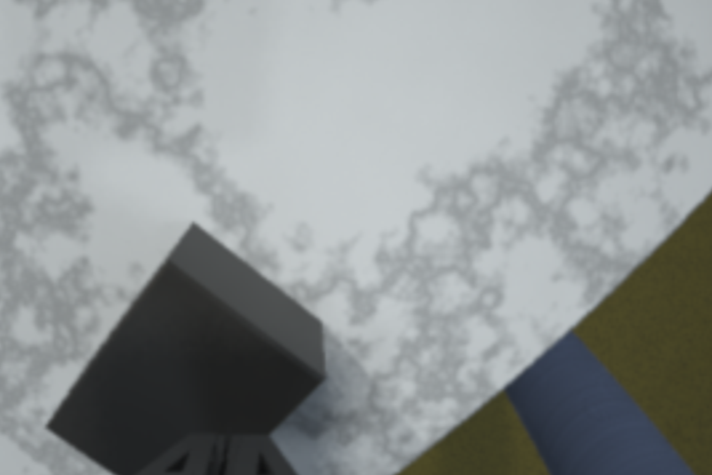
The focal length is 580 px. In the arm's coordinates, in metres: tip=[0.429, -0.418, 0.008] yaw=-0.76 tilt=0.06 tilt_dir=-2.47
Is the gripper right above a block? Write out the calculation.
Block: at (193, 361)
Going straight down, the gripper lands at: (236, 435)
Error right in the picture ≈ -0.006 m
Error up in the picture ≈ 0.015 m
Picture right, in the arm's axes = (cos(yaw), sin(yaw)) = (cos(-0.76), sin(-0.76)) = (0.725, -0.689)
Picture up, in the arm's axes = (-sin(yaw), cos(yaw)) = (0.689, 0.725)
Move = error right × picture right + error up × picture up = -0.006 × (0.725, -0.689) + 0.015 × (0.689, 0.725) = (0.006, 0.015) m
Target = tip + move = (0.429, -0.418) + (0.006, 0.015) = (0.435, -0.403) m
Distance to move = √(0.006² + 0.015²) = 0.016 m
Lined up (within 0.02 m)? 0.016 < 0.02, so yes
